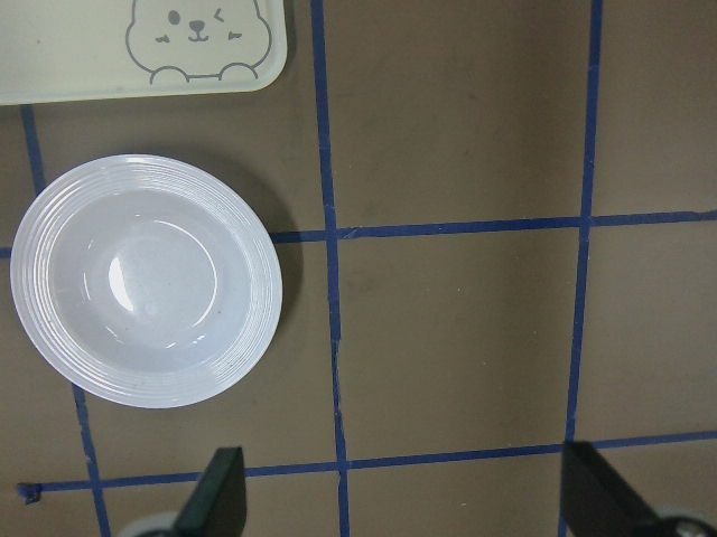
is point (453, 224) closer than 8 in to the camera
nope

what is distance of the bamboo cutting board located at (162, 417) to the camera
I don't see a bamboo cutting board.

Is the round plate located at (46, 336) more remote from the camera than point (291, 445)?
nope

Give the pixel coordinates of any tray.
(67, 67)

